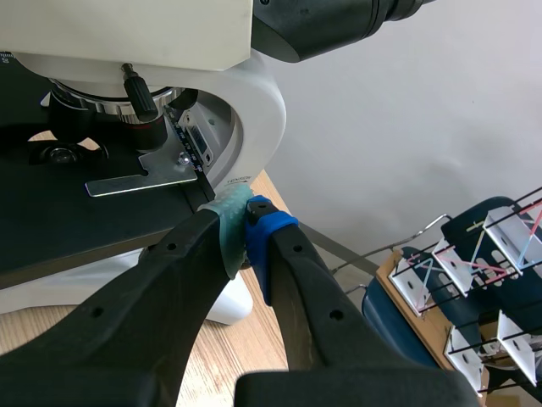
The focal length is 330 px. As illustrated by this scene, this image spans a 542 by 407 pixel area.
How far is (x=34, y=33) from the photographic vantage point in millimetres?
97

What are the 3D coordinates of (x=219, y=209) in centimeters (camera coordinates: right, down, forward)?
(-1.9, 0.2, 11.2)

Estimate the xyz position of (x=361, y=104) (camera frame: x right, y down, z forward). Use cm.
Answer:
(27.5, -31.5, 107.5)

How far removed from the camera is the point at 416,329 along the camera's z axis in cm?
100.4

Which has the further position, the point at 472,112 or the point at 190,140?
the point at 472,112

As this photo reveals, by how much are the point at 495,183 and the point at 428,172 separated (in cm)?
25.4

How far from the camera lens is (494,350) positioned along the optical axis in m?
1.085

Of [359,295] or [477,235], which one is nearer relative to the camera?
[477,235]

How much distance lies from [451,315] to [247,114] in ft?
3.963

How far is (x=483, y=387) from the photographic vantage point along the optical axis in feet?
3.343

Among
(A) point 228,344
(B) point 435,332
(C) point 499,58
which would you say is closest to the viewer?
(A) point 228,344

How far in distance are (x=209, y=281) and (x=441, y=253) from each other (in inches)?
40.52

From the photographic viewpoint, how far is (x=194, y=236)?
0.095m

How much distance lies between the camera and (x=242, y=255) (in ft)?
0.417

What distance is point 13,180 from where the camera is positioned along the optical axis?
16.2 centimetres

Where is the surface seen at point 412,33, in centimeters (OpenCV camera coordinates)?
(38.0, -46.8, 91.2)

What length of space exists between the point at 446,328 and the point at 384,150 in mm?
635

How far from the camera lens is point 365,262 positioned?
5.218 feet

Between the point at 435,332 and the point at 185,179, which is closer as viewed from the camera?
the point at 185,179

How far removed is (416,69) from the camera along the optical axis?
0.978 m

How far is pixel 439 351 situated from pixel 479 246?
346mm

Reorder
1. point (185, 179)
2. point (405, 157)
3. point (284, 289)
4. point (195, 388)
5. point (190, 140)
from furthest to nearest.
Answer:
1. point (405, 157)
2. point (195, 388)
3. point (190, 140)
4. point (185, 179)
5. point (284, 289)

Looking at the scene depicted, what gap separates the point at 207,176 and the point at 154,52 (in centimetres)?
13.8
